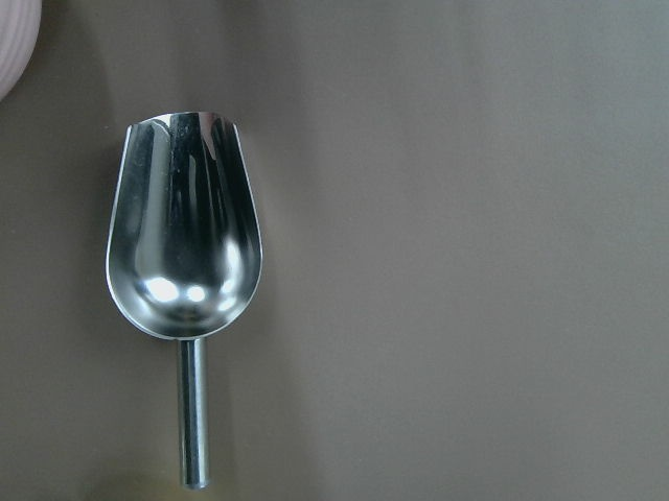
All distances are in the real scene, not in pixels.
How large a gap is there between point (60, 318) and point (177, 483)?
0.150 meters

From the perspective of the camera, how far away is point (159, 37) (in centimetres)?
32.2

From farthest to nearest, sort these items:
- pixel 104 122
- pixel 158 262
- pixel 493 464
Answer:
pixel 493 464, pixel 104 122, pixel 158 262

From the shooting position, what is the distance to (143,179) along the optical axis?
0.310m

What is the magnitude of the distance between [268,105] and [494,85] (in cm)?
15.2

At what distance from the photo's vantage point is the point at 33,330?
0.351 meters

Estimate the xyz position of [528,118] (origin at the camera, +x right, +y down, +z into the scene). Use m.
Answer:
(0.129, -0.088, 0.325)

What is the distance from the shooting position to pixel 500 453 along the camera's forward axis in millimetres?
356

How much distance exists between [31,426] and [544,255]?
0.395m

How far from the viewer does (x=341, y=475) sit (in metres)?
0.361

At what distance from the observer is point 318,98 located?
1.068 ft

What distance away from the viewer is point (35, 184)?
337mm

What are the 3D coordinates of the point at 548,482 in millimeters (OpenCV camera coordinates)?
(158, 174, 358)

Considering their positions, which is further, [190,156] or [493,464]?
[493,464]

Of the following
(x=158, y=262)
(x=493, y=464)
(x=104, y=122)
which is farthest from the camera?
(x=493, y=464)

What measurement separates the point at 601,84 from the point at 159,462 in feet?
1.354

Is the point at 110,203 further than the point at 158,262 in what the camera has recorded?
Yes

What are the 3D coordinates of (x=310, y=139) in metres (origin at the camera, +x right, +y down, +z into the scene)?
(-0.017, -0.075, 0.329)

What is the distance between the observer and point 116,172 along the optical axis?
0.335 m

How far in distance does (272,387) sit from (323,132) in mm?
187

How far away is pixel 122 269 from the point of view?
0.304m

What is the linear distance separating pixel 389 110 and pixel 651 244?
205mm

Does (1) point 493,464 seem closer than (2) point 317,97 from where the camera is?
No
